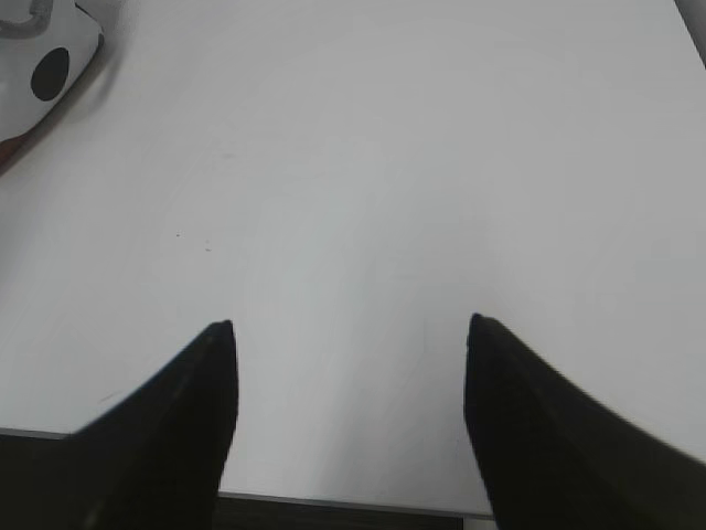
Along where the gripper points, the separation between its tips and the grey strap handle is 14 inches.
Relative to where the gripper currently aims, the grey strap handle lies 9 inches left and 2 inches up.
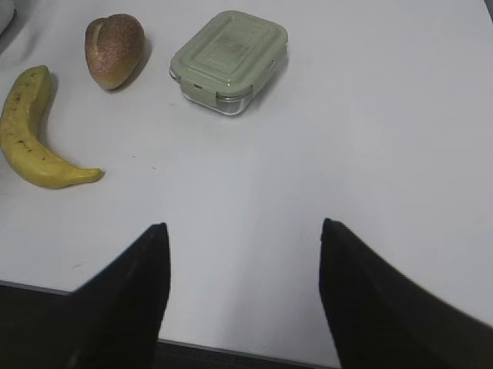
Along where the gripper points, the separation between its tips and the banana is 10 inches.
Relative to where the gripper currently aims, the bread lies 6 inches left and 1 inch up.
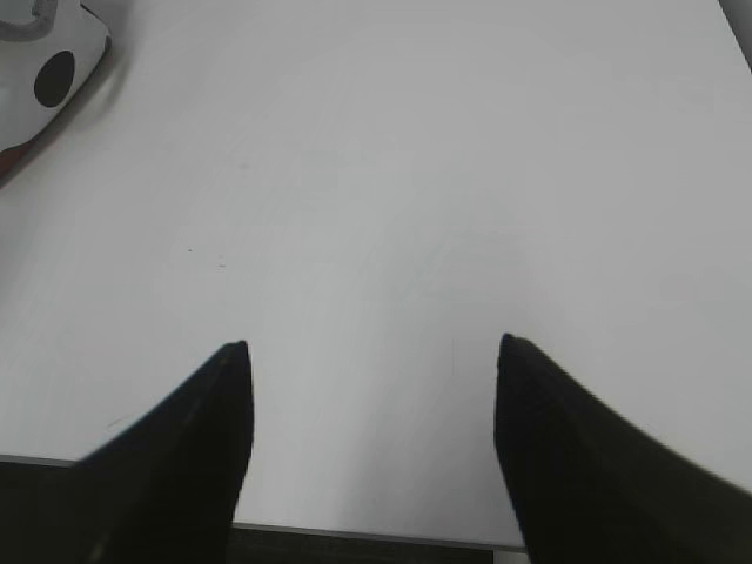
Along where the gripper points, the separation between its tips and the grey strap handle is 14 inches.
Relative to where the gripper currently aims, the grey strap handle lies 9 inches left and 2 inches up.
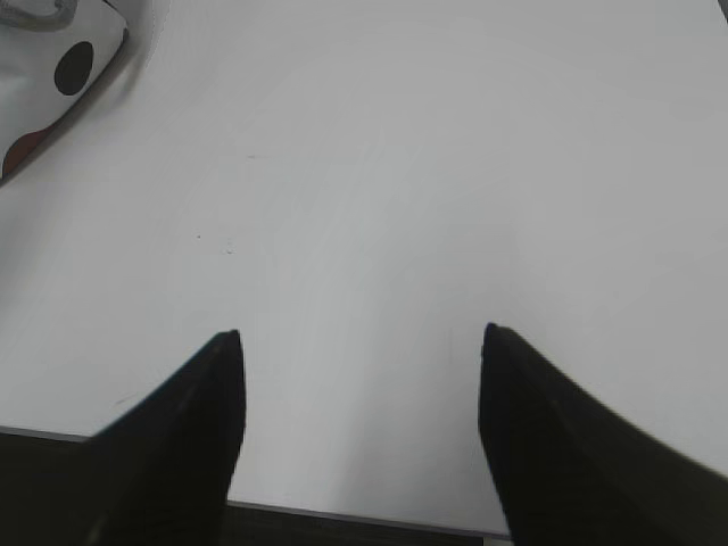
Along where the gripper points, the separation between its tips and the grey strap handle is 13 inches.
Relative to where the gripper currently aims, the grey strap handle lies 9 inches left and 2 inches up.
